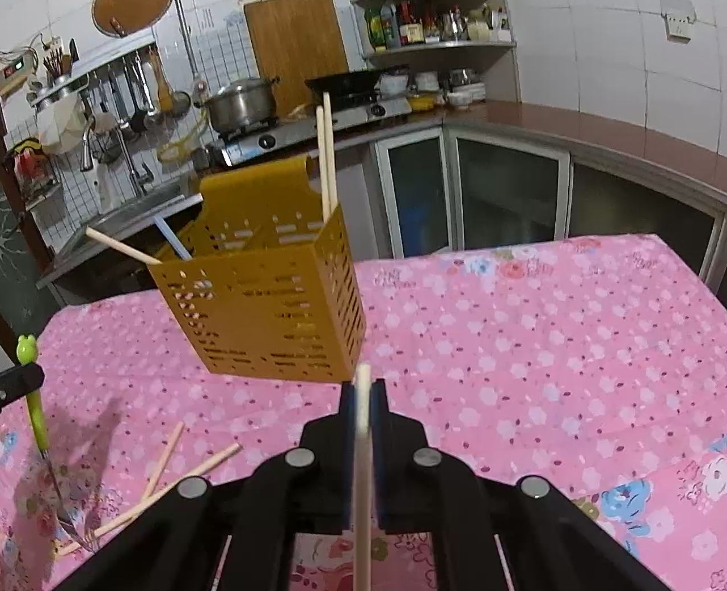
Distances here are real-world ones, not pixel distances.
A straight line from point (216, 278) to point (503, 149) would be 108.3 centimeters long.
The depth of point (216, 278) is 24.0 centimeters.
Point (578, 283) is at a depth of 33.0 centimeters.
